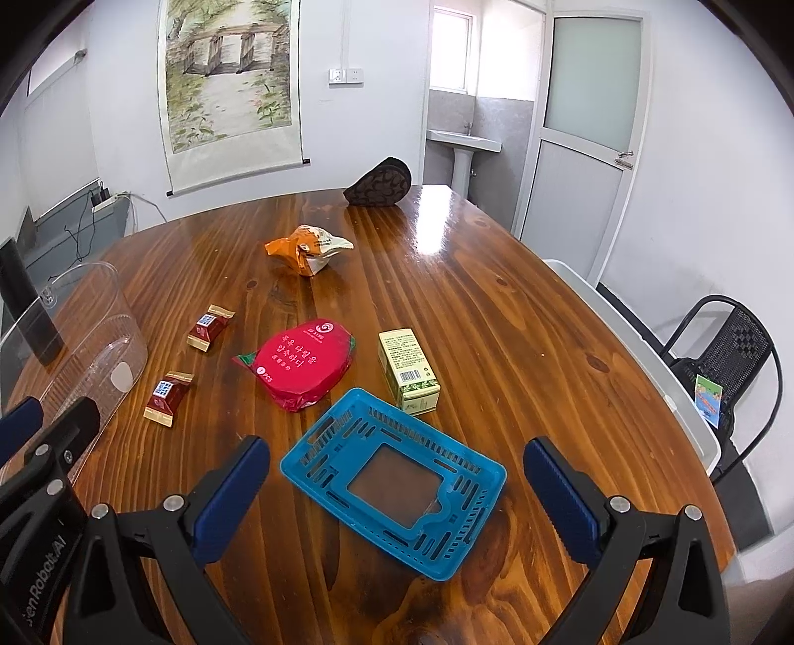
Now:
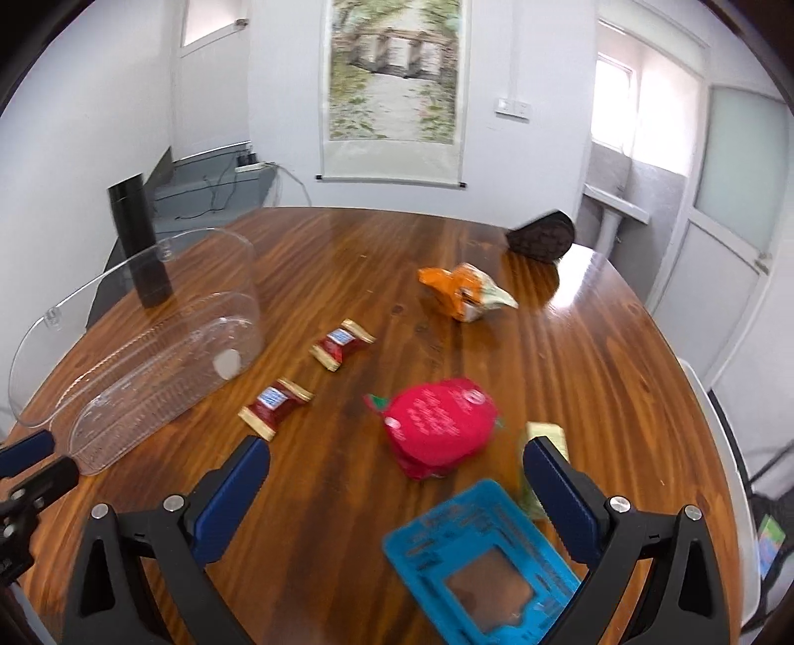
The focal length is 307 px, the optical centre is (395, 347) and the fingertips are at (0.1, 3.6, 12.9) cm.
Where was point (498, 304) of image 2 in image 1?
[336, 250]
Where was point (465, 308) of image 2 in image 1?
[308, 262]
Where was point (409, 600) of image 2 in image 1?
[328, 517]
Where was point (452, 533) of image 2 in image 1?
[340, 445]
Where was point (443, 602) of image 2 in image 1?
[357, 509]
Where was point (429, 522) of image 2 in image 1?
[313, 440]
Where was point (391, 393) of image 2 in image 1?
[257, 350]
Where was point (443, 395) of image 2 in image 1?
[298, 335]
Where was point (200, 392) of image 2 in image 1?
[109, 412]
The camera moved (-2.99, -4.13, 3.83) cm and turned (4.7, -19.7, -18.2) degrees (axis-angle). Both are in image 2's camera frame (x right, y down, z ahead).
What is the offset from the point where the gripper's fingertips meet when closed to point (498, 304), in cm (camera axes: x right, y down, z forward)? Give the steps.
Match in image 1: (336, 250)
Lens distortion: too large to triangulate
Depth by eye ~ 35.0 cm
Right of the camera ~ 12.4 cm
Down from the camera ~ -5.2 cm
Offset = (right, down, depth) - fingertips = (12.4, -5.2, 35.0) - (0.1, 3.6, 12.9) = (12.3, -8.8, 22.1) cm
Would the fingertips close on that exact spot? no
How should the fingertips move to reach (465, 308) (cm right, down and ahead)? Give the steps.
Match in image 1: (308, 262)
Lens distortion: too large to triangulate
Depth by eye ~ 35.0 cm
Right of the camera ~ 8.2 cm
Down from the camera ~ -4.6 cm
Offset = (right, down, depth) - fingertips = (8.2, -4.6, 35.0) - (0.1, 3.6, 12.9) = (8.1, -8.2, 22.1) cm
Would the fingertips close on that exact spot? no
